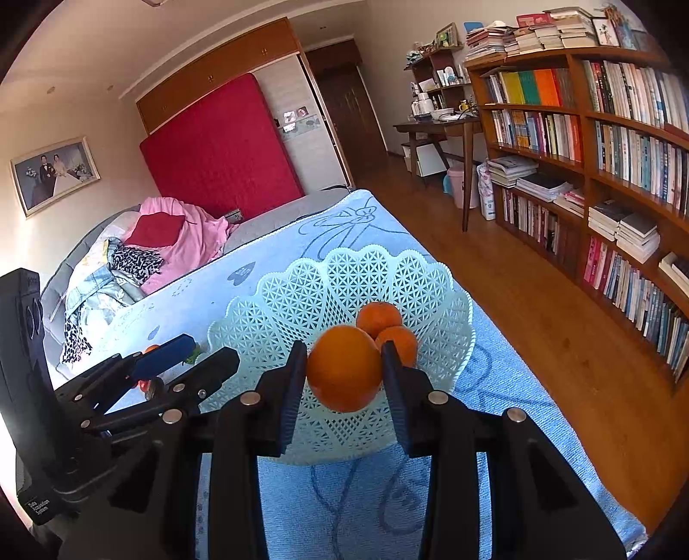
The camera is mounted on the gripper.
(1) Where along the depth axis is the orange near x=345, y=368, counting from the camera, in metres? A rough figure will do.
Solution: 0.11 m
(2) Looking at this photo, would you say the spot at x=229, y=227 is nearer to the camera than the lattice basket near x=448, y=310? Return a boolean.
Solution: false
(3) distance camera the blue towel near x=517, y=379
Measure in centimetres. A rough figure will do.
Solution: 15 cm
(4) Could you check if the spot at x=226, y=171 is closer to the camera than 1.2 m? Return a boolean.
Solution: false
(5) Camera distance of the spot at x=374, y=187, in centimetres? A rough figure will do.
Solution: 323 cm
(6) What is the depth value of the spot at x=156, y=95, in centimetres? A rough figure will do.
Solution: 231 cm
